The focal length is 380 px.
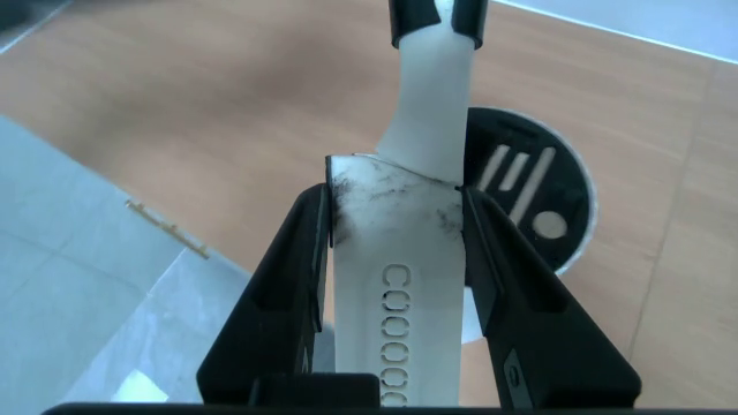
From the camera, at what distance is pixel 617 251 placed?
1.464ft

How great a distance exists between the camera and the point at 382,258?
131mm

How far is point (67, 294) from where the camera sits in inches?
40.13

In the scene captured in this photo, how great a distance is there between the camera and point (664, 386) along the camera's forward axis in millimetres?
375

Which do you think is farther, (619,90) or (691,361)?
(619,90)

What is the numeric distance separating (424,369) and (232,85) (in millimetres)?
634

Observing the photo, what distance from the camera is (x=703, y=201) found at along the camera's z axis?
1.544 ft

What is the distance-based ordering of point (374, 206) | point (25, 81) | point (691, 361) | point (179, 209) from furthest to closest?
1. point (25, 81)
2. point (179, 209)
3. point (691, 361)
4. point (374, 206)

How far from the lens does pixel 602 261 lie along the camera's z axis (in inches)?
17.41

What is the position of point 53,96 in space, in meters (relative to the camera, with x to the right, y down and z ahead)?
(-0.579, -0.207, 0.688)

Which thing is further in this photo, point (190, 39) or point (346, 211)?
point (190, 39)

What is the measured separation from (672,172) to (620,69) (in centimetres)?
19.6

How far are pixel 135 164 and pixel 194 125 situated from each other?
0.108 metres

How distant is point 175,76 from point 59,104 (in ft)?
0.711

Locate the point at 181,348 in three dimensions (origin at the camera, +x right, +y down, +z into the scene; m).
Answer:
(-0.625, 0.475, 1.260)

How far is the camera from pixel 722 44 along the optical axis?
1.762 ft

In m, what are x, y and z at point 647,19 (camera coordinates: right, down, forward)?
(0.420, -0.284, 0.556)

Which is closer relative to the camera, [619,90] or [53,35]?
[619,90]

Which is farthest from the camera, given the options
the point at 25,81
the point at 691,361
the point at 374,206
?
the point at 25,81

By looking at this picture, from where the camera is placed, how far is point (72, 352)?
1113 millimetres

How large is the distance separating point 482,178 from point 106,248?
114.1 centimetres

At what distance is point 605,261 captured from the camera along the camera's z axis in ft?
1.450

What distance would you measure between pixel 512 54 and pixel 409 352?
627 mm
